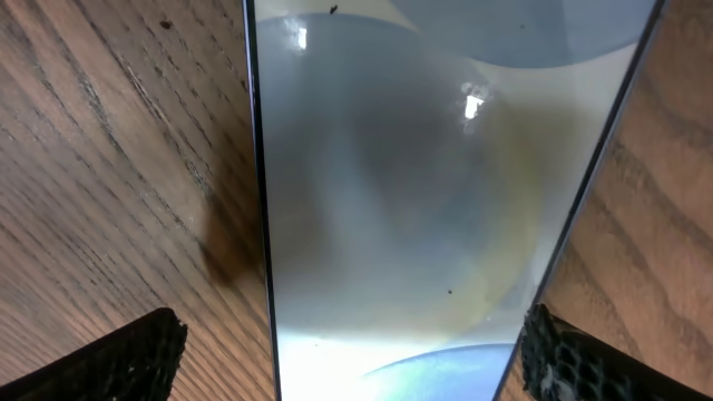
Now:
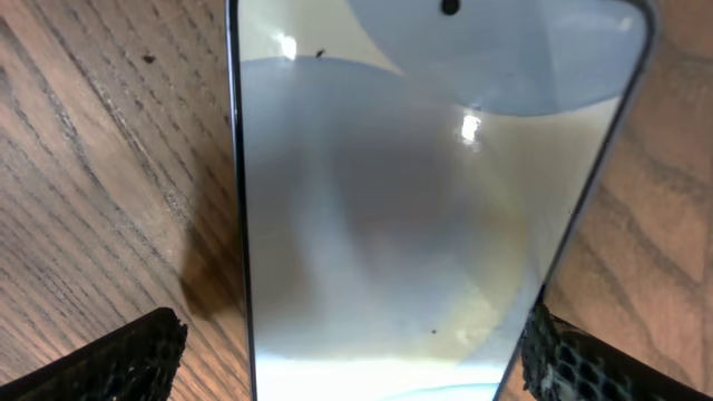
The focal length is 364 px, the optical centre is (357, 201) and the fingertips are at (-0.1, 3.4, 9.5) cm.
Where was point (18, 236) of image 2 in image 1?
[48, 206]
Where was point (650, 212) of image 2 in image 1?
[666, 168]
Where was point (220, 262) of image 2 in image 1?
[239, 228]
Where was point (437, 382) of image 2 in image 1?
[453, 344]
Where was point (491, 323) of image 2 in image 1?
[508, 282]
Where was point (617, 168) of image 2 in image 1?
[633, 123]
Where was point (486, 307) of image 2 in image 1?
[501, 268]
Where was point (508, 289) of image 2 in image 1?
[523, 249]
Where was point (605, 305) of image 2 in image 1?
[620, 267]
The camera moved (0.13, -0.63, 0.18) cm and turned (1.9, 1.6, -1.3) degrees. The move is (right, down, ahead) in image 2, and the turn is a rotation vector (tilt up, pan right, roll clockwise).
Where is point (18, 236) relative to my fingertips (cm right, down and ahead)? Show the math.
Same point in image 1: (48, 206)
Lens distortion: small
With the camera's turn undone = (48, 206) rotated by (-1.9, -1.6, 1.3) degrees = (30, 211)
Disparity in y = 211 − 236 = -25 px
Pixels from centre = 211 − 201 = 10 px
Depth = (focal length × move down − pixels from centre × move ahead) ÷ disparity = (364 × (-0.63) − 10 × 0.18) ÷ (-25) = (-229.32 − 1.8) ÷ (-25) = -231.12 ÷ (-25) = 9.2 cm
Right of the camera = (x − centre x) × depth ÷ focal length = (18 − 357) × 9.2 ÷ 364 = -8.6 cm
Down from the camera = (y − centre y) × depth ÷ focal length = (236 − 201) × 9.2 ÷ 364 = 0.9 cm
Offset = (right, down, depth) − fingertips = (-8.6, 0.9, 9.2) − (-0.1, 3.4, 9.5) = (-8.5, -2.5, -0.3) cm
Between the fingers? no
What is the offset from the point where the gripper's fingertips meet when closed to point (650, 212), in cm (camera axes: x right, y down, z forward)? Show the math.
Same point in image 1: (666, 168)
Lens distortion: small
With the camera's turn undone = (666, 168) rotated by (-1.9, -1.6, 1.3) degrees = (649, 187)
Disparity in y = 187 − 212 = -25 px
Pixels from centre = 187 − 201 = -14 px
Depth = (focal length × move down − pixels from centre × move ahead) ÷ disparity = (364 × (-0.63) − (-14) × 0.18) ÷ (-25) = (-229.32 − (-2.52)) ÷ (-25) = -226.8 ÷ (-25) = 9.1 cm
Right of the camera = (x − centre x) × depth ÷ focal length = (650 − 357) × 9.1 ÷ 364 = 7.3 cm
Down from the camera = (y − centre y) × depth ÷ focal length = (212 − 201) × 9.1 ÷ 364 = 0.3 cm
Offset = (right, down, depth) − fingertips = (7.3, 0.3, 9.1) − (-0.1, 3.4, 9.5) = (7.4, -3.1, -0.4) cm
Between the fingers? no
